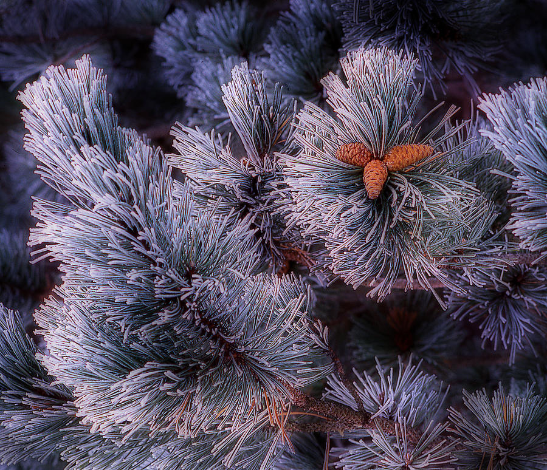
Give the depth of the pine branch located at (341, 418) relative to the camera. In meters, please.
Answer: Roughly 0.483 m
Tell me how far into the scene the point at (126, 231) sits, measured from the camera. In meters, please.
Answer: Roughly 0.365 m
i need the depth for the evergreen sprig located at (407, 198)
In meters, please.
Answer: Roughly 0.406 m
quick q: the pine cone cluster located at (380, 164) under 0.8 m from the cam? Return a boolean.
Answer: True
